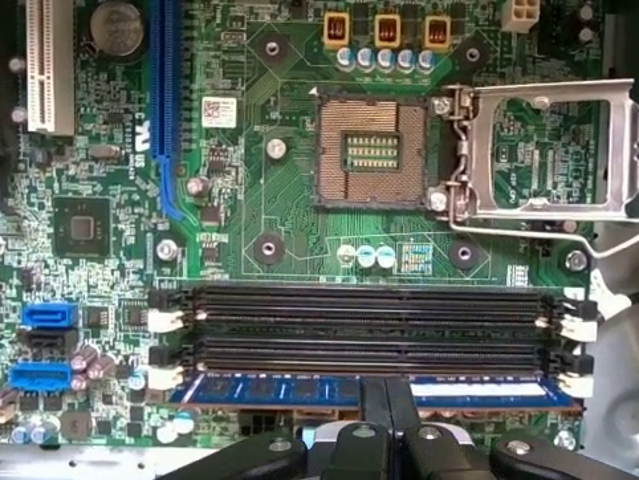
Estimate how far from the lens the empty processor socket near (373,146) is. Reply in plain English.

Looking through the camera, the empty processor socket near (373,146) is about 0.195 metres away.

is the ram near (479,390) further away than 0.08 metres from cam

Yes.

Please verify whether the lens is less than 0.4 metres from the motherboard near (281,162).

Yes.

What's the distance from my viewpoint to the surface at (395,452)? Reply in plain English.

The surface at (395,452) has a depth from the camera of 0.116 metres.

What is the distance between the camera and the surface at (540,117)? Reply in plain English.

The distance from the camera to the surface at (540,117) is 0.192 metres.

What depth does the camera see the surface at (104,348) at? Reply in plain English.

The range from the camera to the surface at (104,348) is 0.209 metres.

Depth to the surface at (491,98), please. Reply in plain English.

The surface at (491,98) appears at a camera distance of 0.186 metres.

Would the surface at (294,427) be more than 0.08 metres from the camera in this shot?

Yes.

